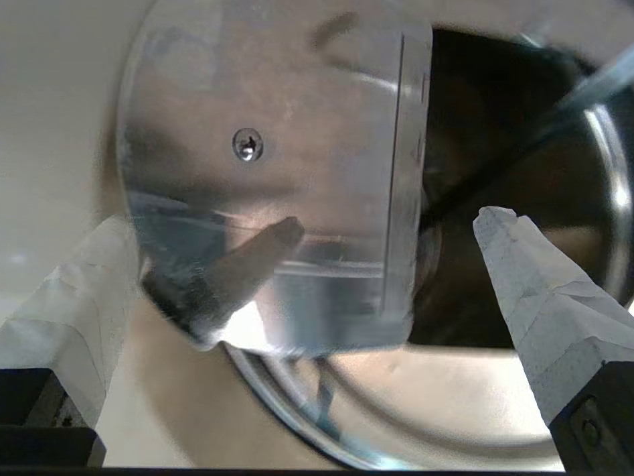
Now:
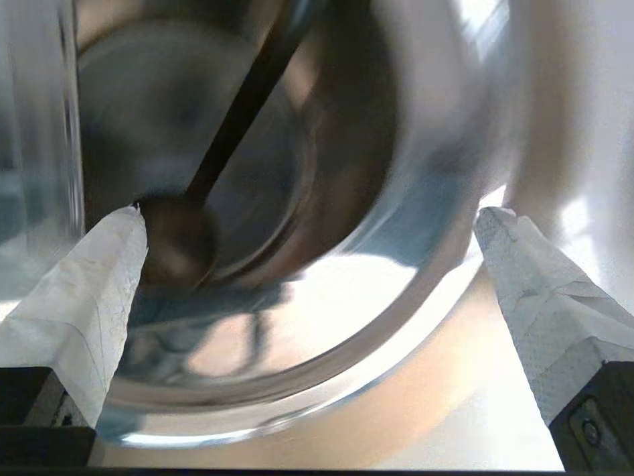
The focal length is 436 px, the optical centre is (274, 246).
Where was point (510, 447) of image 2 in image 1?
out of view
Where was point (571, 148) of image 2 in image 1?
out of view
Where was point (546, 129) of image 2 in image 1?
out of view
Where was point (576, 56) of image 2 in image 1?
out of view
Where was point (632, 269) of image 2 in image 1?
out of view
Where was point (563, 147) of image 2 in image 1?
out of view
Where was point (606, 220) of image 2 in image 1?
out of view
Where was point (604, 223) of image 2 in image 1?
out of view
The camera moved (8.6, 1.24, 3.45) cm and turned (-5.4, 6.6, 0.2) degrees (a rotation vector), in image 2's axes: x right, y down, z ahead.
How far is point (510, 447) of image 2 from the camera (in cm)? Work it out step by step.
In image 1: out of view, so can't triangulate
Depth by eye ~ 20.6 cm
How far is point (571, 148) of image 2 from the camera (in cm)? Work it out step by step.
In image 1: out of view, so can't triangulate
Depth by eye ~ 20.1 cm
